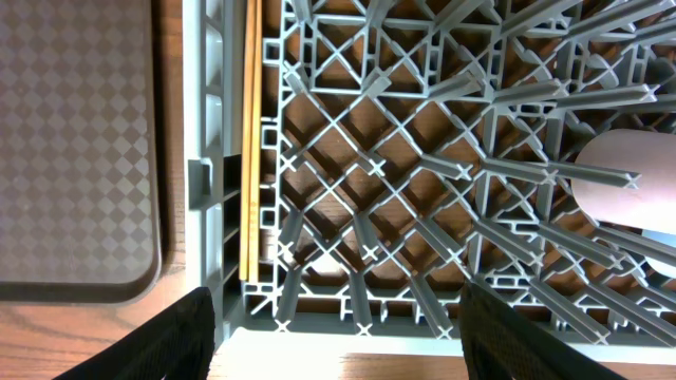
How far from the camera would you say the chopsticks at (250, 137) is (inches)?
The chopsticks at (250, 137) sits about 10.4 in away.

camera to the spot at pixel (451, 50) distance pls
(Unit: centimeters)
Close to 27.0 cm.

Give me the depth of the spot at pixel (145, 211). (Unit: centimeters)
The spot at pixel (145, 211) sits about 29.8 cm away.

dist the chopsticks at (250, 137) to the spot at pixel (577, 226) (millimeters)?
Around 293 mm.

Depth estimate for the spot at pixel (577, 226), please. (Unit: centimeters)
It's about 30.3 cm away.

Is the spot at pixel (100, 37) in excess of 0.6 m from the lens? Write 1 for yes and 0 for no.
0

